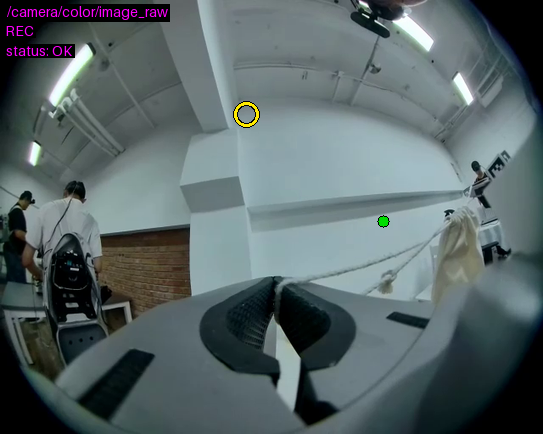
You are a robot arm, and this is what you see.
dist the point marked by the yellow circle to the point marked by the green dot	1905 mm
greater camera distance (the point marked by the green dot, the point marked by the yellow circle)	The point marked by the yellow circle
